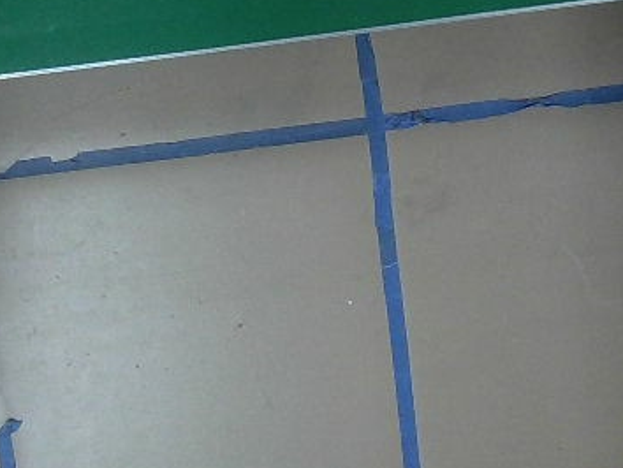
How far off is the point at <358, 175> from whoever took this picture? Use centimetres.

48.2 centimetres

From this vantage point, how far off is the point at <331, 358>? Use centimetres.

50.1 centimetres

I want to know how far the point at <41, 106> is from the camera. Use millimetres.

473 millimetres

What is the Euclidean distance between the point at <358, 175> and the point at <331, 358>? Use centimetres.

11.3 centimetres

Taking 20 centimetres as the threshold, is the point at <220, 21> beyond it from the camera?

yes

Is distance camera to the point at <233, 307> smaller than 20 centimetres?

no

